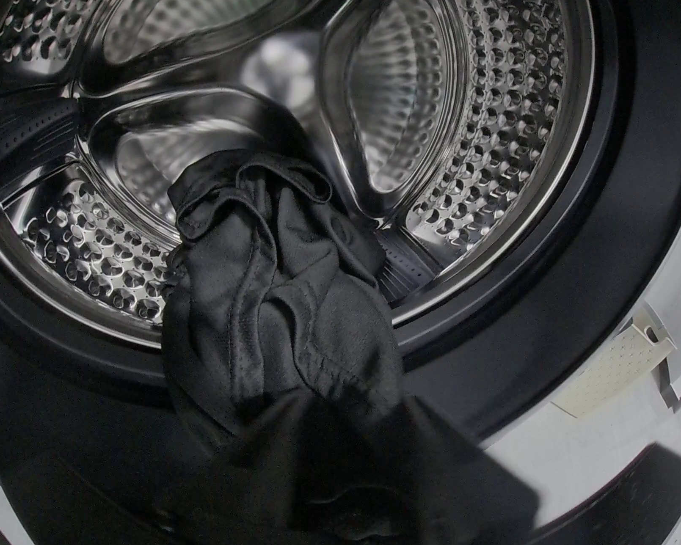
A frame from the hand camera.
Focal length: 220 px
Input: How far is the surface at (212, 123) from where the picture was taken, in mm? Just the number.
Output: 197
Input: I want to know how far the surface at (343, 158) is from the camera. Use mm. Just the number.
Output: 260
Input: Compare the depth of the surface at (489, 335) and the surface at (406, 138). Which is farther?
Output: surface at (406, 138)
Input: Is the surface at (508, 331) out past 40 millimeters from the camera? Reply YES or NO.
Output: YES
